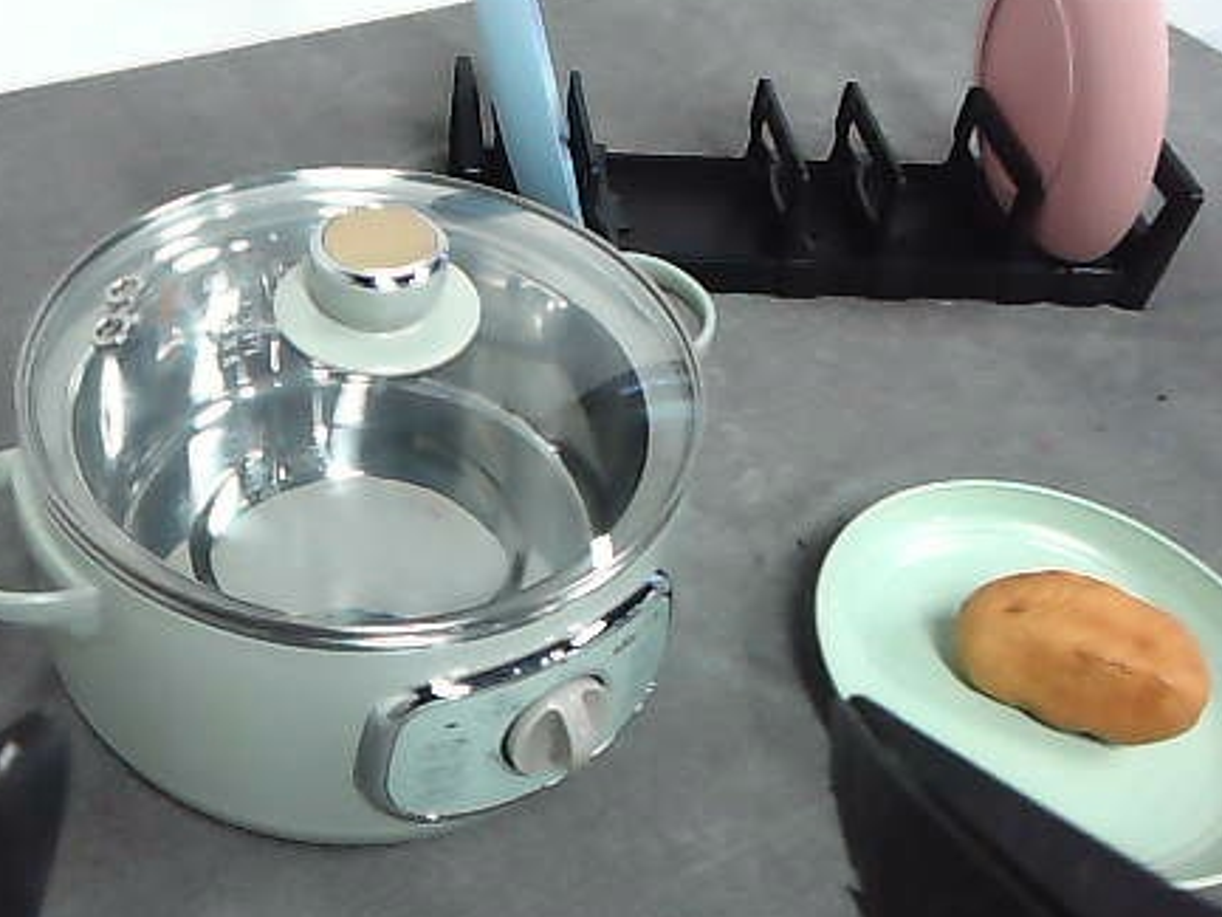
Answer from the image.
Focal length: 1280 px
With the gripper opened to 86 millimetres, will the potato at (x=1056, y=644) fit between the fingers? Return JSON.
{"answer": true}
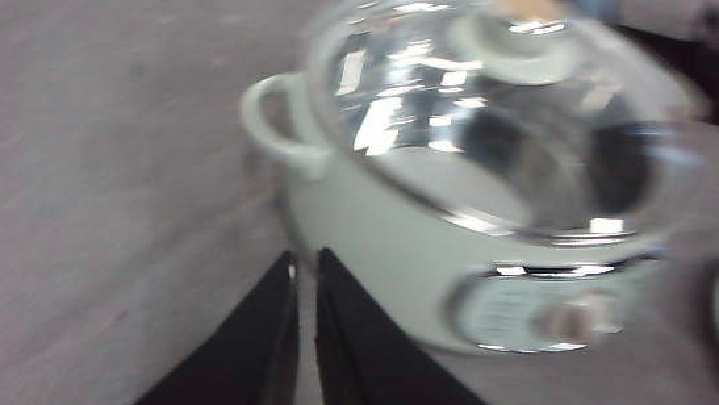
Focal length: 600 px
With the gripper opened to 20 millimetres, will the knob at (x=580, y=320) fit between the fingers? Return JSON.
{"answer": false}
